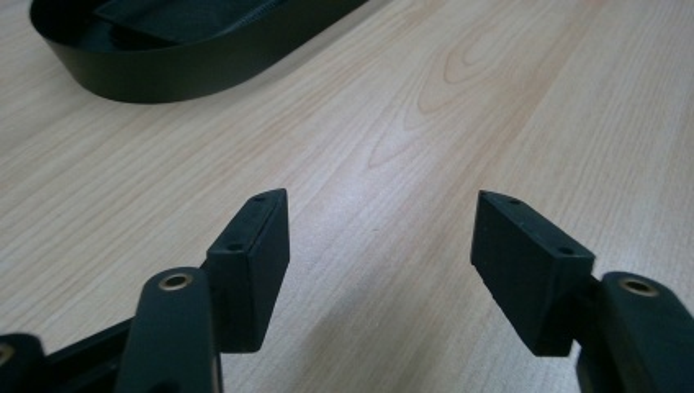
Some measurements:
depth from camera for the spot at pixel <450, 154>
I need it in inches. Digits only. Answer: 6.5
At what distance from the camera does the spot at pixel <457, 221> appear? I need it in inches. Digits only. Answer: 5.7
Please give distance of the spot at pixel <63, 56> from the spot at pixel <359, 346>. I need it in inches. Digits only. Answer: 8.2
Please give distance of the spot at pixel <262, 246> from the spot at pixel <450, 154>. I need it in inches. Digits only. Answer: 4.6
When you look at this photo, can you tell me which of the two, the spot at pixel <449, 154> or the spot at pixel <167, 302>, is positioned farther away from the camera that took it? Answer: spot at pixel <449, 154>
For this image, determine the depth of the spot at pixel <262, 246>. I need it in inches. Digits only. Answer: 3.0
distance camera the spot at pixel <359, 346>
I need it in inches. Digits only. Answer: 4.6
